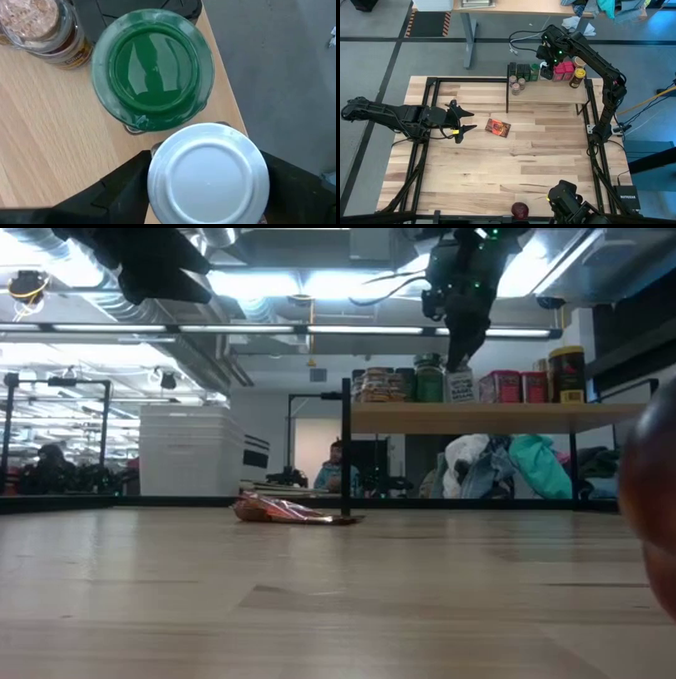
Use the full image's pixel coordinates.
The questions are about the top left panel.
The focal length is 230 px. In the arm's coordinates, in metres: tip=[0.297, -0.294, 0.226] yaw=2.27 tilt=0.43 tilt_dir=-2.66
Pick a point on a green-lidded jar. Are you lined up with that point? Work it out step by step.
Green-lidded jar: pixel (154, 68)
Where the gripper would land: (203, 162)
Gap right in the image ≈ -0.022 m
Gap up in the image ≈ 0.036 m
Image right, in the arm's axes = (cos(yaw), sin(yaw)) = (cos(2.27), sin(2.27)) = (-0.644, 0.765)
Image up, in the arm's axes = (-sin(yaw), cos(yaw)) = (-0.765, -0.644)
Move = gap right × image right + gap up × image up = -0.022 × (-0.644, 0.765) + 0.036 × (-0.765, -0.644) = (-0.013, -0.040) m
Goal = tip + move = (0.297, -0.294) + (-0.013, -0.040) = (0.284, -0.334) m
Distance to move = √((-0.013)² + (-0.040)²) = 0.042 m
Lined up (within 0.02 m)? 0.042 ≥ 0.02, so no
